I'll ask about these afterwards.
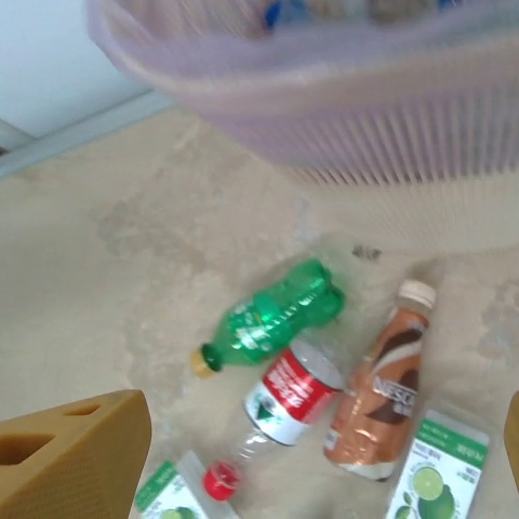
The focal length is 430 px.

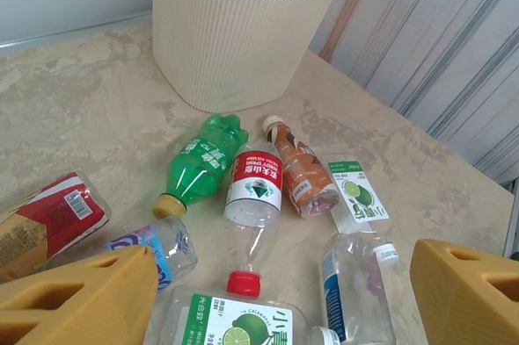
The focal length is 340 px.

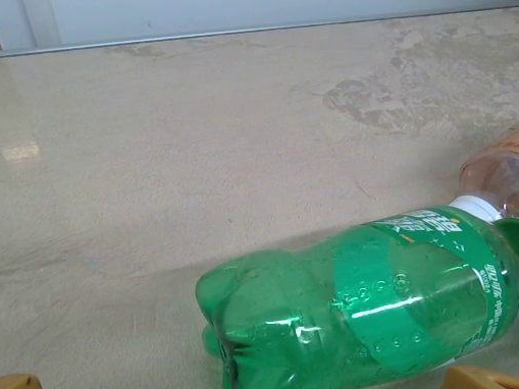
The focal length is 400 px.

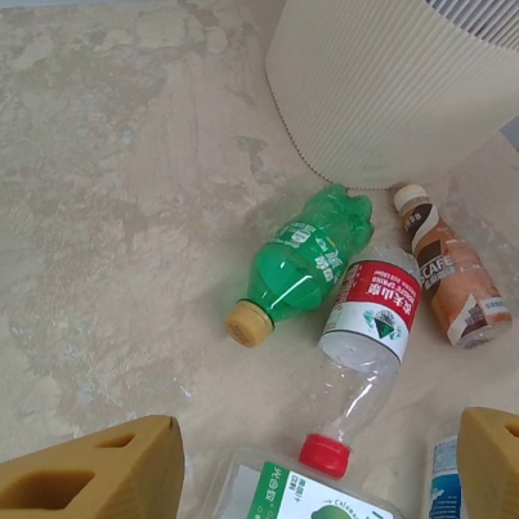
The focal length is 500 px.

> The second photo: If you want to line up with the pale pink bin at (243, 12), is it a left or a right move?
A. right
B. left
B.
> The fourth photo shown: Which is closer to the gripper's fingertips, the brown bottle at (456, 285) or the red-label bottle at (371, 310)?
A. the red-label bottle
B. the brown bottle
A.
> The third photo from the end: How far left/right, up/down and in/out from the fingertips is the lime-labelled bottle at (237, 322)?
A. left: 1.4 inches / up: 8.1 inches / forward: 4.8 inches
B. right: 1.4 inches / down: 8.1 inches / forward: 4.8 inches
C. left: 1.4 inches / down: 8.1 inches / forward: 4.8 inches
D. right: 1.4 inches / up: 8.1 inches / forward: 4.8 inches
C.
